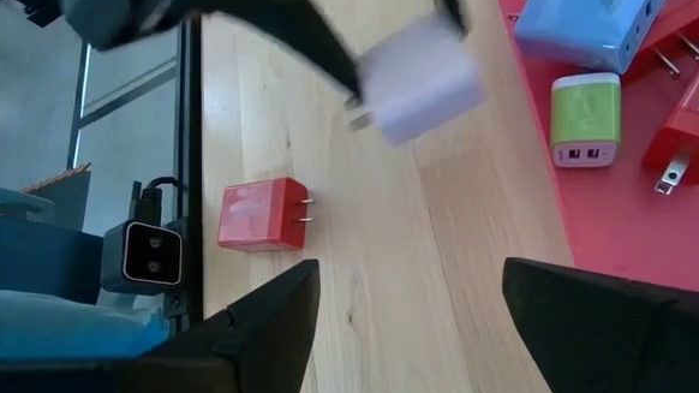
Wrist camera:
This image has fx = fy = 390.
Which way should the red tray near x=682, y=240 slide to reach the farther side edge of the photo, right or left?
A. left
B. right
=> A
If a perception system reported the red block near x=263, y=204's side relative to the gripper in the camera view with left and right swapped by a bug, which side would it report, right or left?
A. left
B. right
=> B
